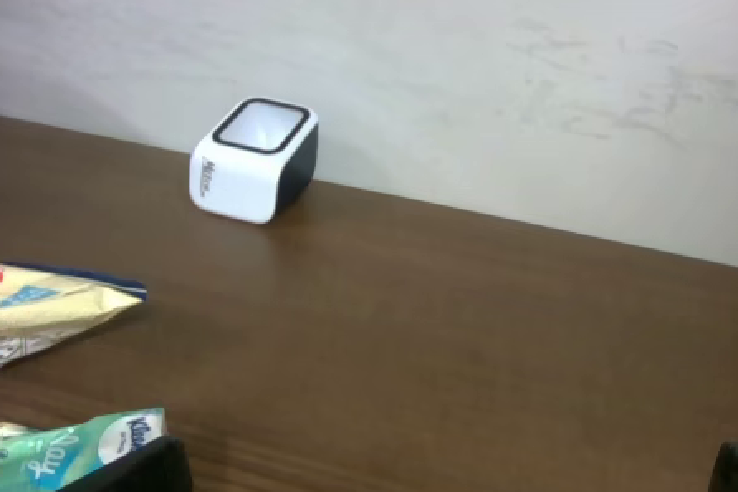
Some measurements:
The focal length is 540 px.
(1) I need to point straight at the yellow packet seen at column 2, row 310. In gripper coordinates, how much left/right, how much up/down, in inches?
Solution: Move 9.7in to the left and 2.8in down.
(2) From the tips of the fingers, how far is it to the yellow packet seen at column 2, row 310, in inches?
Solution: The gap is 12.4in.
